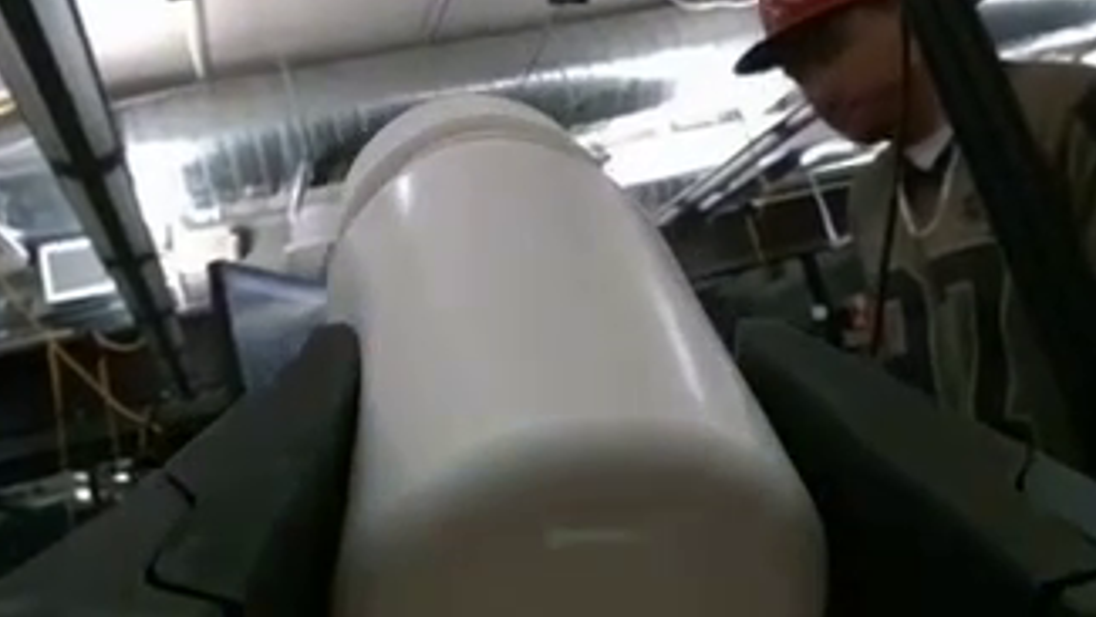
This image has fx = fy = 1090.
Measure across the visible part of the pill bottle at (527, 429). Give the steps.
True span ≈ 3.1 cm
Endpoints: (360, 432), (771, 427)
Apparent span = sqrt((771 - 360)^2 + (432 - 427)^2) = 411 px
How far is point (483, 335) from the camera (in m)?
0.09
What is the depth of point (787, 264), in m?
5.95
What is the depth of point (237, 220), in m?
5.06
